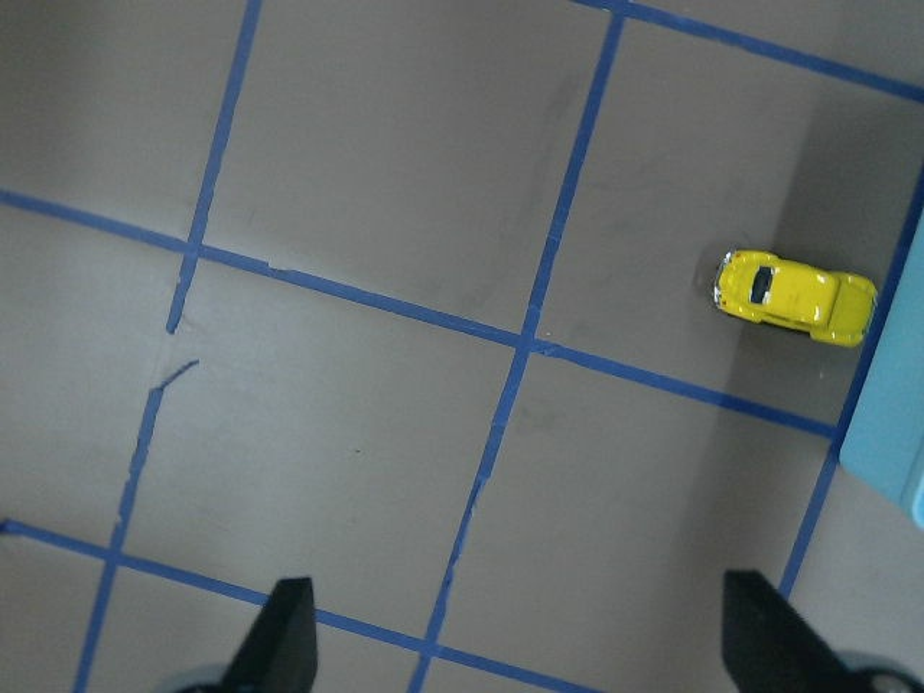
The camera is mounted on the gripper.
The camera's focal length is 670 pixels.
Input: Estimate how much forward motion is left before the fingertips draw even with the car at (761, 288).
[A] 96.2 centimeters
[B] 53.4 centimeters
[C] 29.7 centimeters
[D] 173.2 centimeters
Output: [C]
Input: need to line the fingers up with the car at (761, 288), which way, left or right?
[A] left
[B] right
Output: [B]
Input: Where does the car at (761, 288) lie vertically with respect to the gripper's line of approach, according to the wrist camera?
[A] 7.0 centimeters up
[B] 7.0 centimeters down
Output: [A]
